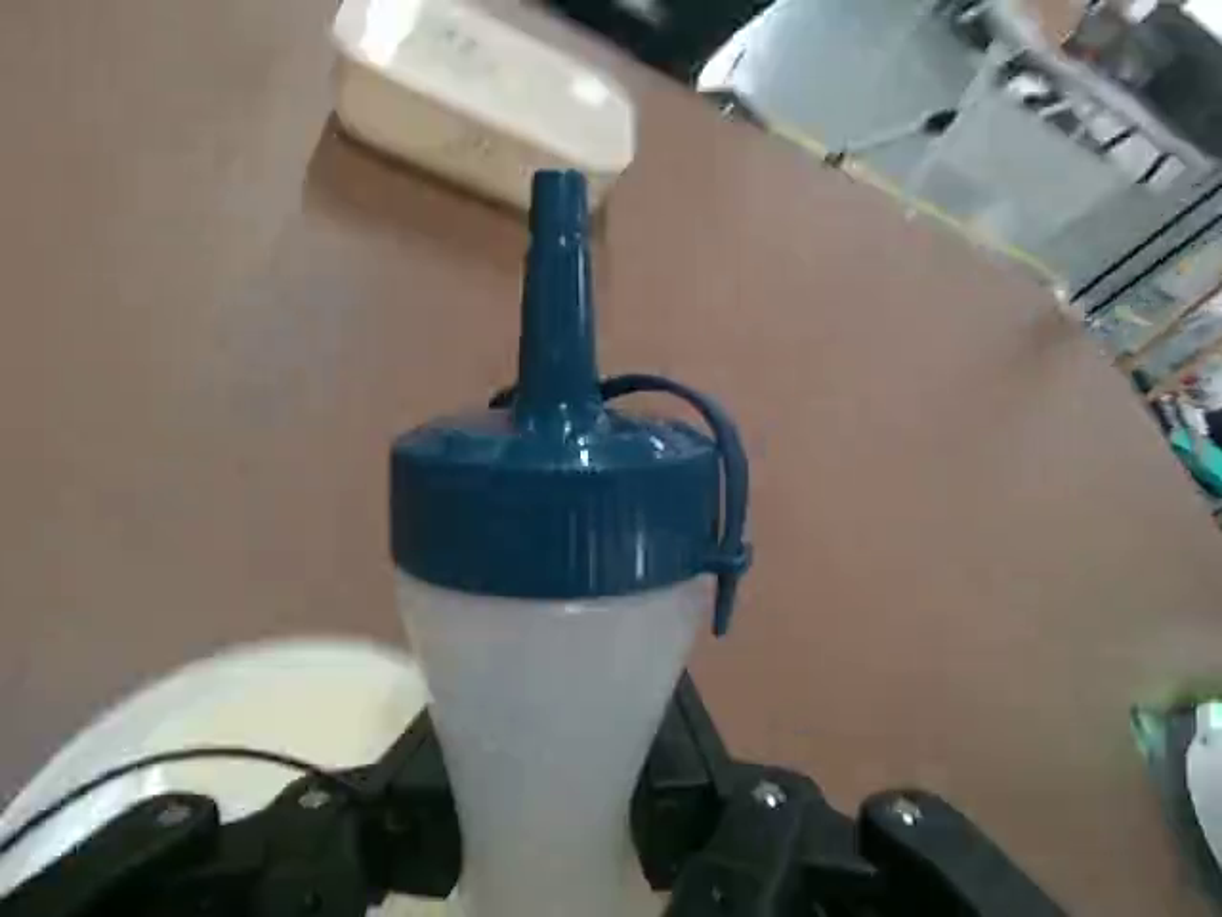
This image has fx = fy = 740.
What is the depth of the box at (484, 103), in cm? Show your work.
Physical span ≈ 18.8 cm
Edge pixels: (333, 36), (627, 167)
Span in the image = √((627 − 333)² + (167 − 36)²) = 322 px
Distance = focal length × physical span / span in the image = 740 × 18.8 / 322 = 43.2 cm
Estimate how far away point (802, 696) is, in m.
0.396
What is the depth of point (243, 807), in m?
0.247
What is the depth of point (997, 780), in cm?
42.7
